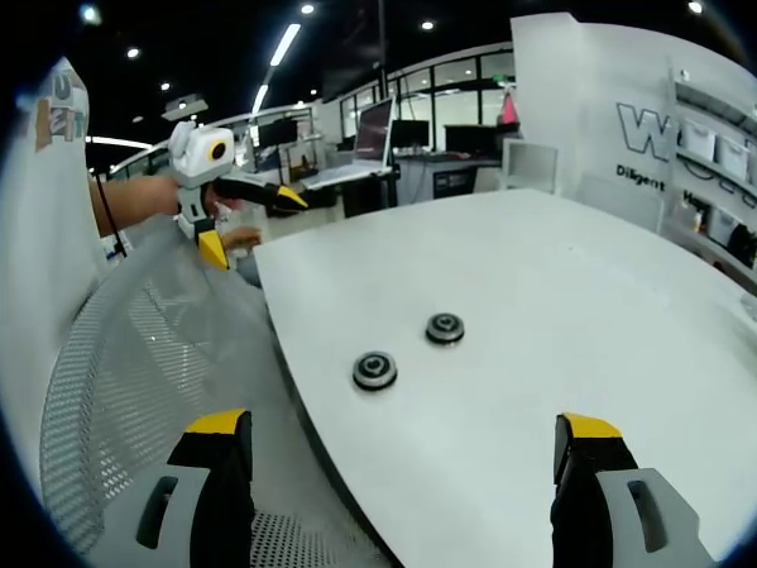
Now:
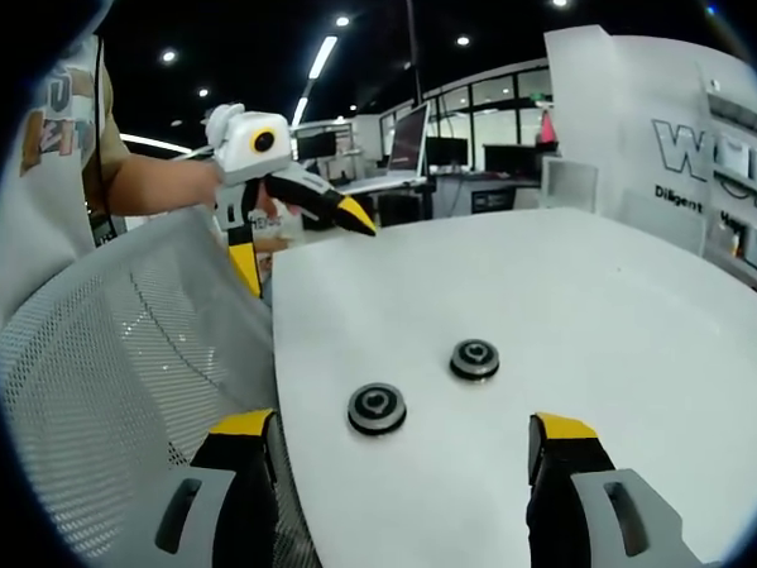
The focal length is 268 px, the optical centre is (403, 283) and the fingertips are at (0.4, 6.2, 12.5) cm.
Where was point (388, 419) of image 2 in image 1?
[384, 378]
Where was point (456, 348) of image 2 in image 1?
[430, 320]
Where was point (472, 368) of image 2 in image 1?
[443, 335]
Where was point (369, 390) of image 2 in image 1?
[368, 356]
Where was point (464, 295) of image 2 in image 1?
[432, 276]
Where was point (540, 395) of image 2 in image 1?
[508, 362]
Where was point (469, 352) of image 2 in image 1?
[440, 323]
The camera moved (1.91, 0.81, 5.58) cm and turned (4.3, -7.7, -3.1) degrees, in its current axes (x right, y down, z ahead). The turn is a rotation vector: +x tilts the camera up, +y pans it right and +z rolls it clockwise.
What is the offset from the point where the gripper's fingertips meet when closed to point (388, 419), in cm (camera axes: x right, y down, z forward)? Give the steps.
In image 1: (384, 378)
Lens distortion: small
Corrected for the turn = (384, 378) rotated by (-4.3, 7.7, 3.1) degrees = (414, 401)
Parallax in x = 414 − 388 = 26 px
Pixels from centre = 414 − 403 = 11 px
Depth = (focal length × move right − pixels from centre × move ahead) ÷ parallax = (268 × 1.91 − 11 × 5.58) ÷ 26 = (511.88 − 61.38) ÷ 26 = 450.5 ÷ 26 = 17.3 cm
Right of the camera ≈ -1.1 cm
Down from the camera ≈ 9.6 cm
Offset = (right, down, depth) − fingertips = (-1.1, 9.6, 17.3) − (0.4, 6.2, 12.5) = (-1.5, 3.4, 4.8) cm
Is that point where the fingertips would close? no
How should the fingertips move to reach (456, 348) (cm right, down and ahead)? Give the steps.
In image 1: (430, 320)
Lens distortion: small
Corrected for the turn = (430, 320) rotated by (-4.3, 7.7, 3.1) degrees = (465, 344)
Parallax in x = 465 − 456 = 9 px, too small to triangulate
Depth by eye ≈ 23.0 cm
Right of the camera ≈ 4.7 cm
Down from the camera ≈ 5.7 cm
Offset = (right, down, depth) − fingertips = (4.7, 5.7, 23.0) − (0.4, 6.2, 12.5) = (4.3, -0.5, 10.5) cm
Is that point where the fingertips would close? no
